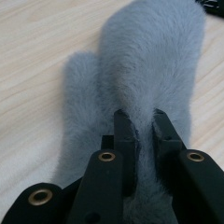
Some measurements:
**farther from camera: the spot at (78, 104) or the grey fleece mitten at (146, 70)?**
the spot at (78, 104)

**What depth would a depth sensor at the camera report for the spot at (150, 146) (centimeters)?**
8.9 centimeters

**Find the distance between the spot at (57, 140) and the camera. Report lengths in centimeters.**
13.2 centimeters

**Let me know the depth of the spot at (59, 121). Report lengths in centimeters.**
13.8 centimeters

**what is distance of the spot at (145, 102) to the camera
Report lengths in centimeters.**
9.6 centimeters

